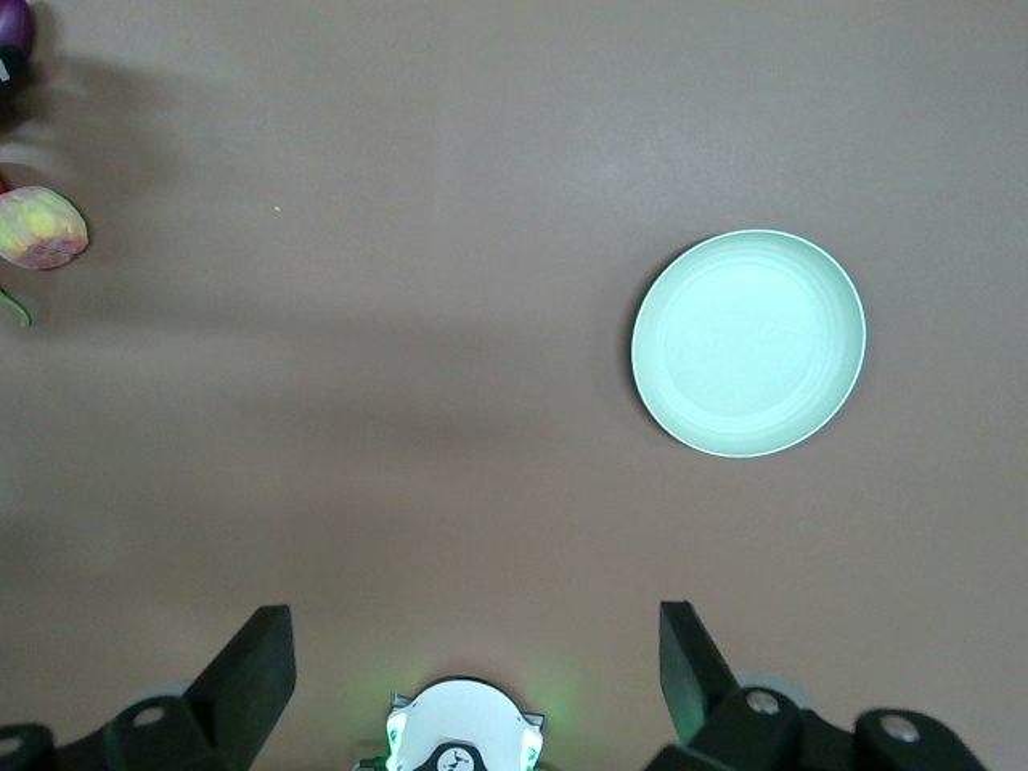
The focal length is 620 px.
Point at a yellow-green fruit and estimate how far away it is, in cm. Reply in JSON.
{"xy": [39, 227], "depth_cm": 56.3}
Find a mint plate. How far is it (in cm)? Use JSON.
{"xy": [749, 344], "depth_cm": 61.8}
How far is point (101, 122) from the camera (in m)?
0.602
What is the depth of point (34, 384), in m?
0.672
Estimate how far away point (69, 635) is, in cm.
75.0
